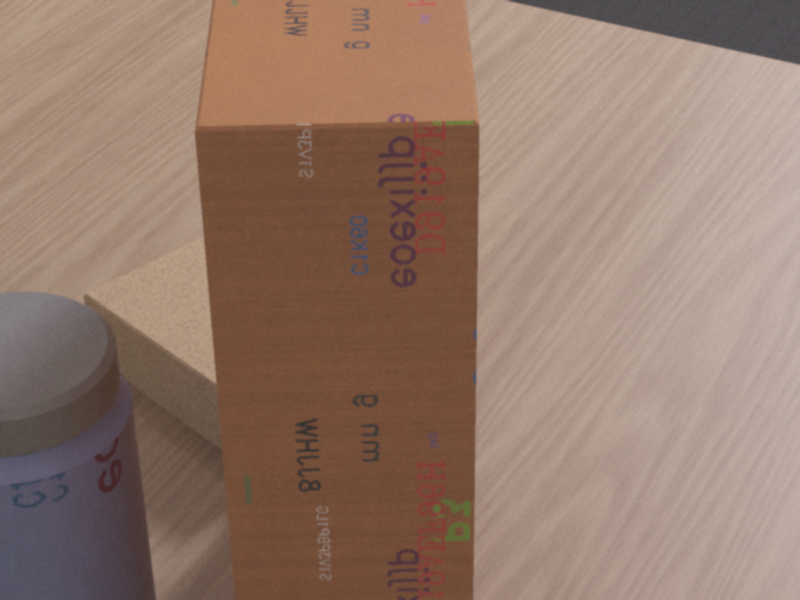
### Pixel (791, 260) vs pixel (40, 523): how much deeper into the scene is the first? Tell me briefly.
25.2 centimeters.

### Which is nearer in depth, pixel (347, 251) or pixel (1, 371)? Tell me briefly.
Pixel (347, 251) is nearer.

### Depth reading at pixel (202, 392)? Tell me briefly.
It's about 63.3 centimeters away.

